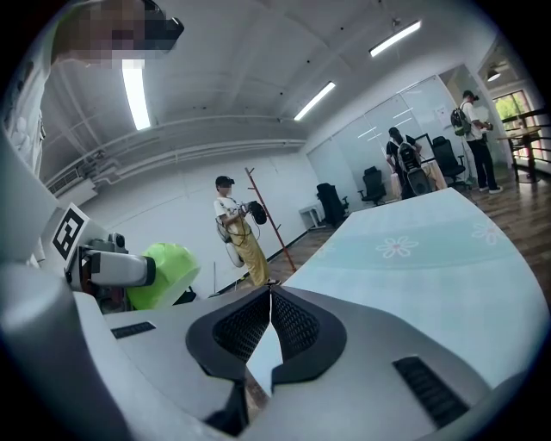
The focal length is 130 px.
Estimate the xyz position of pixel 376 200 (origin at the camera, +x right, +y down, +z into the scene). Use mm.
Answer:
(2419, -462, 2626)

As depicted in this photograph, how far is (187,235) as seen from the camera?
86.45 inches

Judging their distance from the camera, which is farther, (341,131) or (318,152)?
(318,152)

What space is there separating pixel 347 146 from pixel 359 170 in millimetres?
770

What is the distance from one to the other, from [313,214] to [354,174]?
1.660 metres

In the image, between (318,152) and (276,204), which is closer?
(276,204)

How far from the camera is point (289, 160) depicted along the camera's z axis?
3885 mm

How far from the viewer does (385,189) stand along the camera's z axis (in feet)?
8.319

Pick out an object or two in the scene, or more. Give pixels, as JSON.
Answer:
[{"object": "cabbage", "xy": [164, 275]}]

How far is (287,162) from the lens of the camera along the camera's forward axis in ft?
12.544

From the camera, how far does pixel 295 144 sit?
377.5 cm

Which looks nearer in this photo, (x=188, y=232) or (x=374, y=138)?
(x=188, y=232)

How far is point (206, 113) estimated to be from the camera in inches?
88.76

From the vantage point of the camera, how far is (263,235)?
9.832 ft

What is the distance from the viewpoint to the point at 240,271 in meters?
2.579

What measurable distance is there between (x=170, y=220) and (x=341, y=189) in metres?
4.476

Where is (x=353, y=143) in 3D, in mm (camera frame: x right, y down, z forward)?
(2160, -2103, 2973)

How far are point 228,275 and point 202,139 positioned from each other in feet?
9.594
